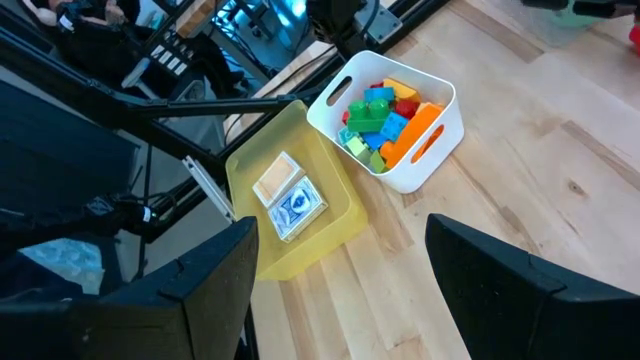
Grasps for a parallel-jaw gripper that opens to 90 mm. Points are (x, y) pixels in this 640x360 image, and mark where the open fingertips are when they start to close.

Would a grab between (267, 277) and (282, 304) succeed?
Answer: No

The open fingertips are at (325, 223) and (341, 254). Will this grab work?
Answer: Yes

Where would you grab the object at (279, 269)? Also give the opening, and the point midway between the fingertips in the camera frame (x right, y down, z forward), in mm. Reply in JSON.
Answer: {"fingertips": [[324, 264], [328, 222]], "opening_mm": 58, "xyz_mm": [10, 88, 436]}

